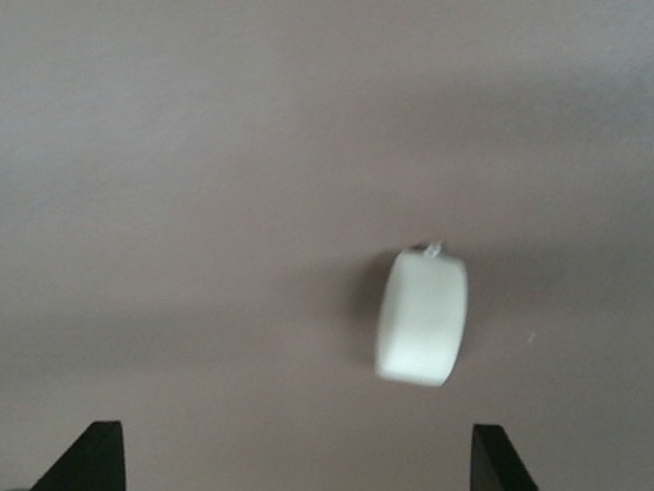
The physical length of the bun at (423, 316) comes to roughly 7 centimetres.
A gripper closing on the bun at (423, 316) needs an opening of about 4 centimetres.
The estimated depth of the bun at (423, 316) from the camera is 28 centimetres.
